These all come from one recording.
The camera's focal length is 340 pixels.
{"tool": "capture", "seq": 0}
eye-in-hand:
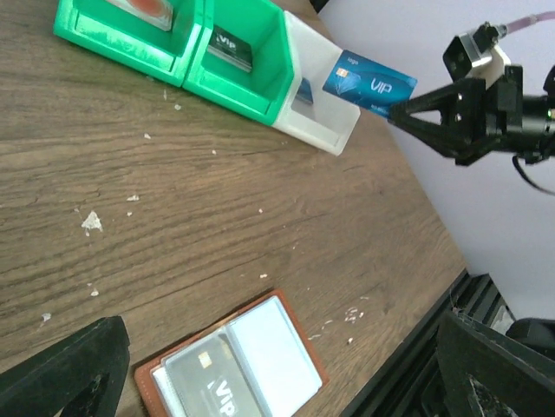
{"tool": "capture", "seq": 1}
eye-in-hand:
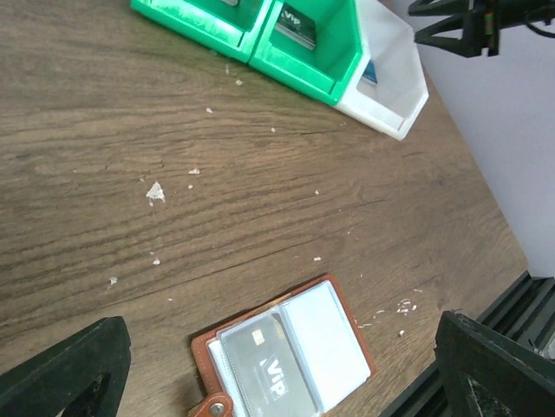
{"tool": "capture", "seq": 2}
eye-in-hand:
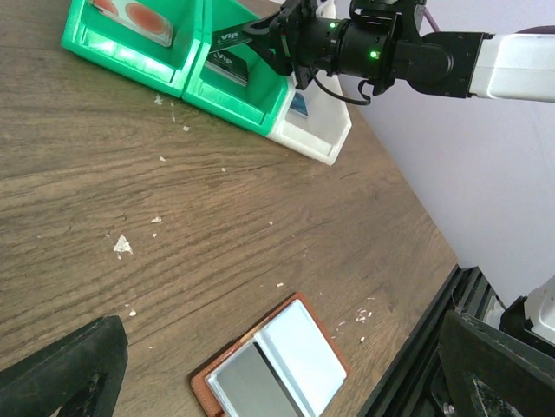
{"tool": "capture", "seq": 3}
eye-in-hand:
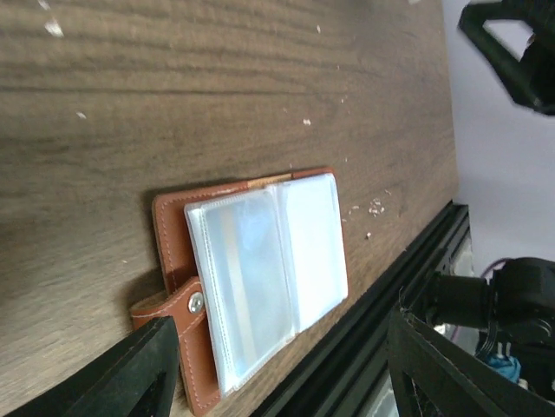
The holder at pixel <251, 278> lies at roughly 18.0 cm from the camera.
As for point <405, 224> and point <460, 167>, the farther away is point <460, 167>.
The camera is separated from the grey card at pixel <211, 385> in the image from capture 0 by 26.3 cm.
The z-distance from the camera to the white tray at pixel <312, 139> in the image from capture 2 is 48.9 cm.
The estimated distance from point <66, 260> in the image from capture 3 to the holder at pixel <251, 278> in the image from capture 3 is 8.7 cm.
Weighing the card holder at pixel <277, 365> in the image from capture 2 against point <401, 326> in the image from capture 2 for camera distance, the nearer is the card holder at pixel <277, 365> in the image from capture 2.
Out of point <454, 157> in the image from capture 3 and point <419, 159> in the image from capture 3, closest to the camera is point <419, 159> in the image from capture 3.
